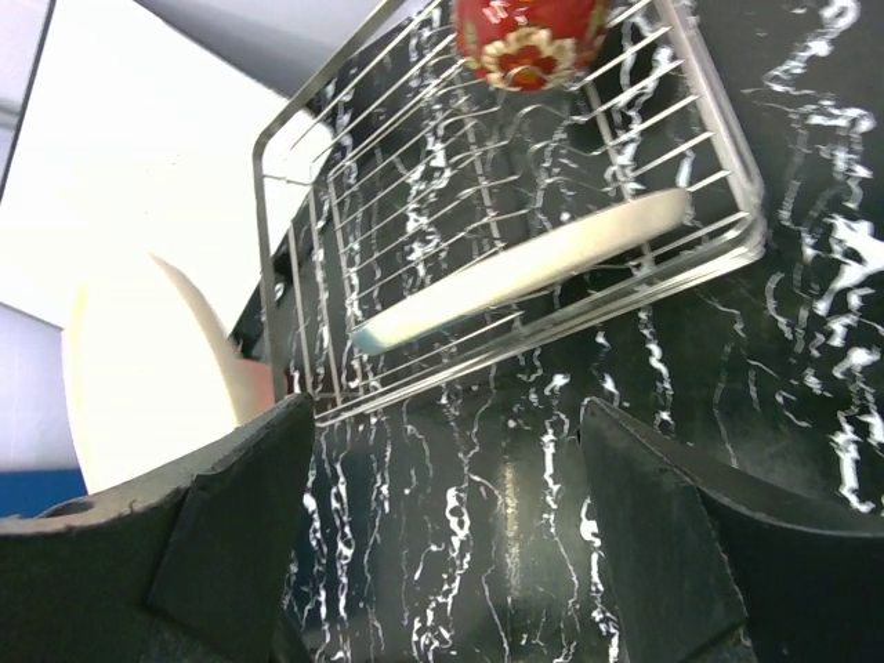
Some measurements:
Seen from the camera, does the glossy red patterned bowl at (520, 44) have to move closer or farther to get over to the dish rack at (449, 169)?
A. closer
B. farther
Answer: B
If the robot picked up the glossy red patterned bowl at (520, 44), which way would it have to carry it in the image to reach the dish rack at (449, 169), down or up?
A. up
B. down
Answer: B
As seen in the picture, which way should the gripper move horizontally to make room between itself and the glossy red patterned bowl at (520, 44)?
A. right
B. left
Answer: B
